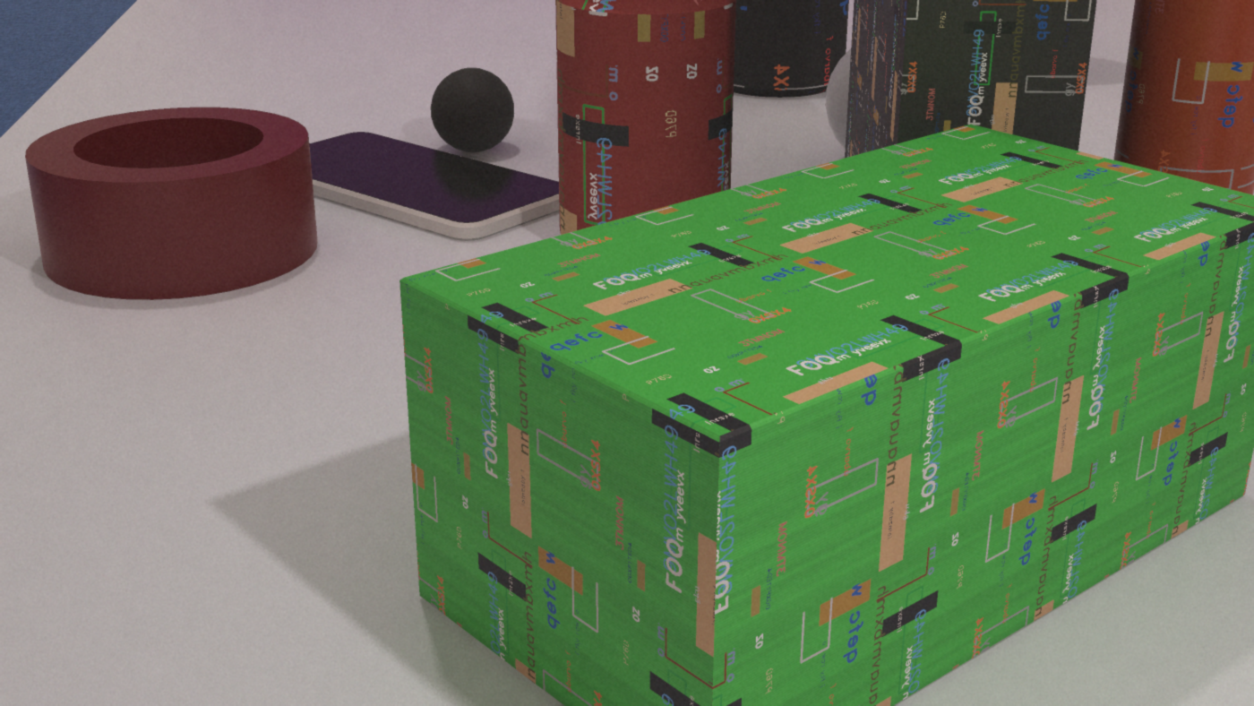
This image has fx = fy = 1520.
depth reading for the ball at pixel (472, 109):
759 mm.
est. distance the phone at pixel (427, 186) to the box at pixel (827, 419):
428 mm.
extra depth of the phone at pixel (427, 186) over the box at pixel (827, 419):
397 mm.
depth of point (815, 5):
867 mm.
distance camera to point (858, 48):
623 mm.
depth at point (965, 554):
359 mm.
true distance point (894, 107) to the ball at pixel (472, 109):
293 mm.
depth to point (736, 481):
295 mm.
